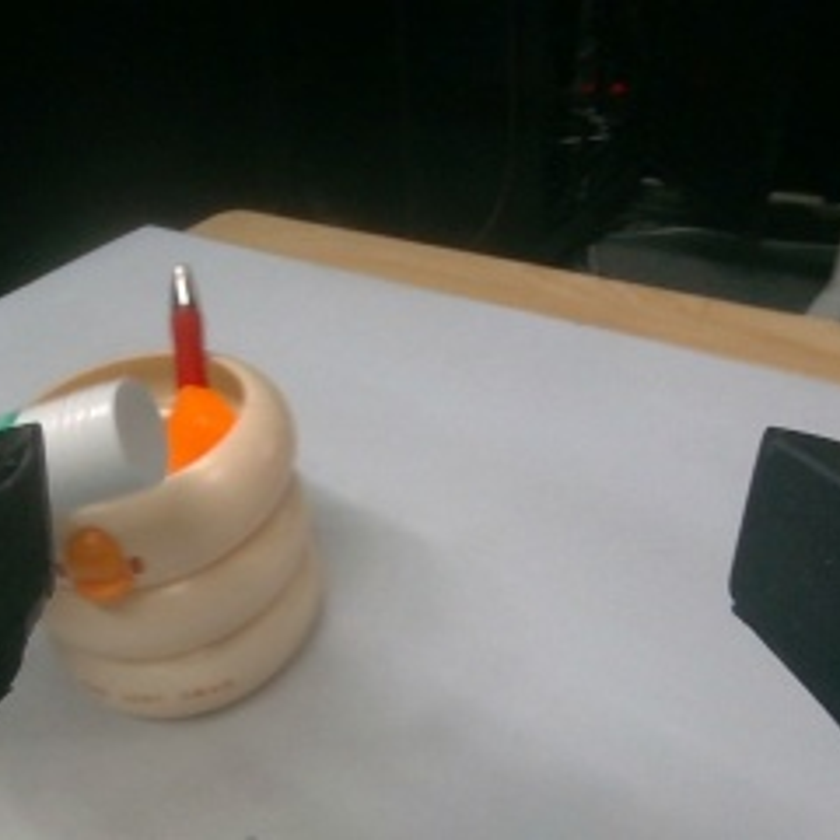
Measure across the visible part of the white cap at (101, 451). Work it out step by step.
Actual size ≈ 2.4 cm
Edges: (81, 394), (117, 496)
Size in the image = sqrt((117 - 81)^2 + (496 - 394)^2) = 108 px
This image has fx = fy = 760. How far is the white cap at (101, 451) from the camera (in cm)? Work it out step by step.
Depth = focal length * actual size / size in the image = 760 * 2.4 / 108 = 16.9 cm
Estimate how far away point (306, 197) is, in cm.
166.6
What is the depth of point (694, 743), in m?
0.23
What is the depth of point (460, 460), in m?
0.36
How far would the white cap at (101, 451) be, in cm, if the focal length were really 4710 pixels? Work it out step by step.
Depth = focal length * actual size / size in the image = 4710 * 2.4 / 108 = 104.7 cm
